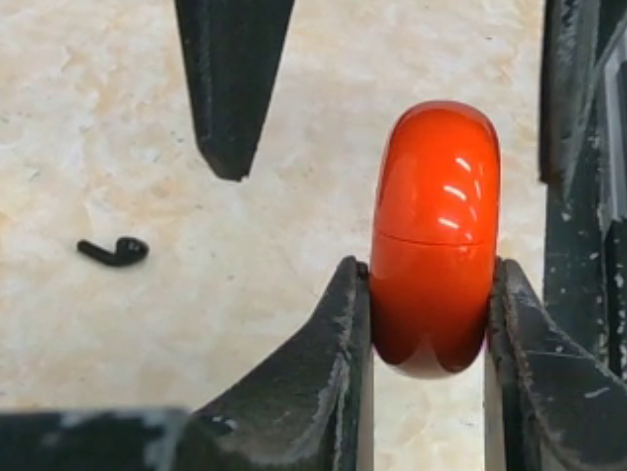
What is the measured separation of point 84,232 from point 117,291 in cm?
4.2

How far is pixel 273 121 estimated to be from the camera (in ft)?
1.554

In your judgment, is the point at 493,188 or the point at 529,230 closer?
the point at 493,188

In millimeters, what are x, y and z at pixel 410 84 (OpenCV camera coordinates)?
(66, -103, 517)

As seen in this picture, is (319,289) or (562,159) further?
(319,289)

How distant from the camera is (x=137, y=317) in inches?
14.45

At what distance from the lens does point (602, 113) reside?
54.4cm

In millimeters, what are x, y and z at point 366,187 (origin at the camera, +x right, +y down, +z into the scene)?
(31, -28, 442)

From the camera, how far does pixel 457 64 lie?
543mm

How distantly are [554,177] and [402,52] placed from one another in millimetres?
439

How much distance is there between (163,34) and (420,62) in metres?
0.175

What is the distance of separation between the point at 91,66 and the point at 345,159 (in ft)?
0.548

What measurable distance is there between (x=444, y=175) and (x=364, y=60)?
43.0cm

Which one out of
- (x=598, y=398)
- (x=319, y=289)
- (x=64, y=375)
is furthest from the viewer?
(x=319, y=289)

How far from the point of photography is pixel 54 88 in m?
0.472

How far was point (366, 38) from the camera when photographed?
1.807ft

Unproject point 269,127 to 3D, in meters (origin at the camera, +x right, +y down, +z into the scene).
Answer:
(-0.025, -0.065, 0.470)

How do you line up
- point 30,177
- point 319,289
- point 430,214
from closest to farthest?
point 430,214 → point 319,289 → point 30,177

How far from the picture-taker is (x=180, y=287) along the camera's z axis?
38.1 centimetres

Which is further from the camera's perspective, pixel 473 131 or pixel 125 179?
pixel 125 179

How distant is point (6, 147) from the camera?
433 millimetres

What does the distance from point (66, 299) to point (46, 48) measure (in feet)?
0.656

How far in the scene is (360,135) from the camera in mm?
473
